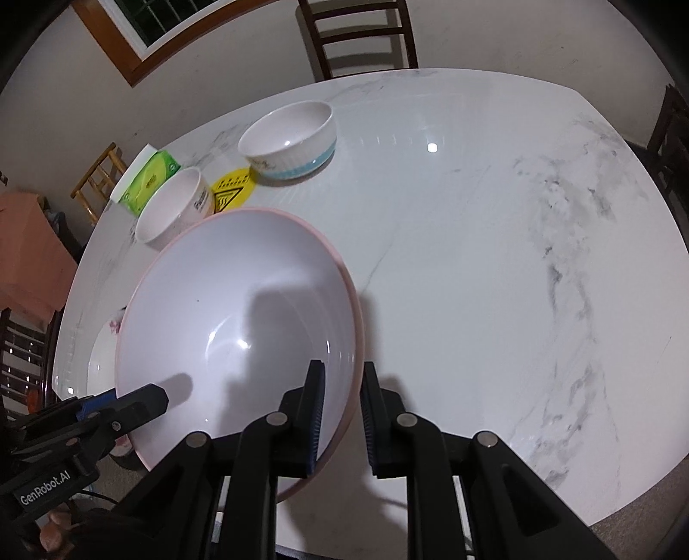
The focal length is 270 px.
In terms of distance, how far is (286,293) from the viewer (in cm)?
16.5

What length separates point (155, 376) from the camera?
13.9cm

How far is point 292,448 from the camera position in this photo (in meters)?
0.07

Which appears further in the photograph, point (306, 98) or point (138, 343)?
point (306, 98)

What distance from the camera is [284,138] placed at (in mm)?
294

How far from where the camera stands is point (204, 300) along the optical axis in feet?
0.54

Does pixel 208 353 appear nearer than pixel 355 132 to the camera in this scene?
Yes

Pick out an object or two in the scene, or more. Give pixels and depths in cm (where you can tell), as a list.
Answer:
- pink-based white bowl [174,209]: 30.0 cm
- green tissue pack [148,181]: 36.7 cm
- yellow warning sticker [230,194]: 31.6 cm
- large pink-rimmed white bowl [232,310]: 17.5 cm
- blue-based white bowl [293,138]

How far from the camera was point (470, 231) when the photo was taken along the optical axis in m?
0.21

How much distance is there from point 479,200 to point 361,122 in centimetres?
20.7

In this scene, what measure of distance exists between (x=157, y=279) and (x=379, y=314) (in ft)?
0.53

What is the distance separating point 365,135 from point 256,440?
344mm

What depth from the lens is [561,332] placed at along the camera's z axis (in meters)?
0.15

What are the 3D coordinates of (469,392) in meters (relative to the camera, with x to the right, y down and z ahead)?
(0.090, 0.066, 0.161)

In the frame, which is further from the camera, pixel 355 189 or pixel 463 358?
pixel 355 189

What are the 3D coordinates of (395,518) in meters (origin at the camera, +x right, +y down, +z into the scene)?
(0.039, 0.156, 0.136)

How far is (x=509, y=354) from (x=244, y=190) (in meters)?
0.34

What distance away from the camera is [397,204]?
23.6cm
